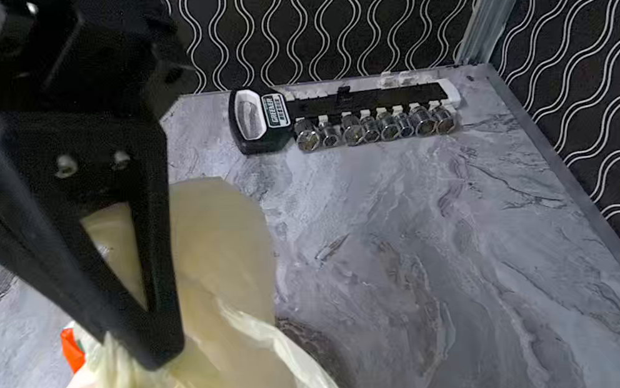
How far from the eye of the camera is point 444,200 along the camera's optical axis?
0.556 meters

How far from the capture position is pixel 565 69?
649 mm

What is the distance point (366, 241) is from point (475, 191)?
6.18 inches

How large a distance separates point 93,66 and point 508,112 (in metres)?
0.648

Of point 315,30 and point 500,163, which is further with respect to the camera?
point 315,30

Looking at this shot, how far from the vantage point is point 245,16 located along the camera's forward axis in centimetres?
66.2

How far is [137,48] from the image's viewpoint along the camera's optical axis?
0.127m

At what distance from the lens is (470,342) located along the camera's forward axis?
441 mm

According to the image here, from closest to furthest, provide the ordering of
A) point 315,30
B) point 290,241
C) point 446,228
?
point 290,241, point 446,228, point 315,30

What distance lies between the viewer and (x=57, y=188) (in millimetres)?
106

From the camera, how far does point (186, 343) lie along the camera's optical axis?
13.6 centimetres

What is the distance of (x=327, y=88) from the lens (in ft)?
2.211

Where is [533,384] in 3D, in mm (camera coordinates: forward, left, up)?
(422, -198, -165)

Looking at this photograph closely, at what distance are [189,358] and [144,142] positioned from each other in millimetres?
71

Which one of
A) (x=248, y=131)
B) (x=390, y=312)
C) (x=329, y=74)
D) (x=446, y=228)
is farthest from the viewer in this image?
(x=329, y=74)

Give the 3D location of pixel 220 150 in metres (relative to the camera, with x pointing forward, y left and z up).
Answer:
(0.579, 0.128, 0.056)

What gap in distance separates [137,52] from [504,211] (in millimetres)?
511

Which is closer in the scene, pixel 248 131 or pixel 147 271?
pixel 147 271

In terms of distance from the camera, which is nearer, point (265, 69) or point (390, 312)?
point (390, 312)

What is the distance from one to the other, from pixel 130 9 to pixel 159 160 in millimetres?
45

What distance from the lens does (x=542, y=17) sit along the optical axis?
0.684 metres

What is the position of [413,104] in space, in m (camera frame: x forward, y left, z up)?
(0.645, -0.134, 0.112)

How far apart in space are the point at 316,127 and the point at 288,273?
0.691ft
